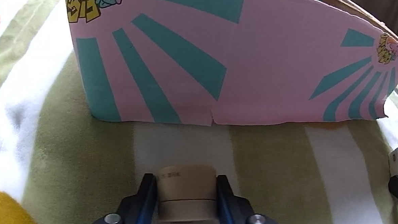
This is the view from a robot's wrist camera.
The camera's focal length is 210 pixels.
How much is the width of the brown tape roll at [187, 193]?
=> 3.0 centimetres
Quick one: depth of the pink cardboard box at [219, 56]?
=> 10.3 centimetres
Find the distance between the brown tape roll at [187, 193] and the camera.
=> 9.6 centimetres
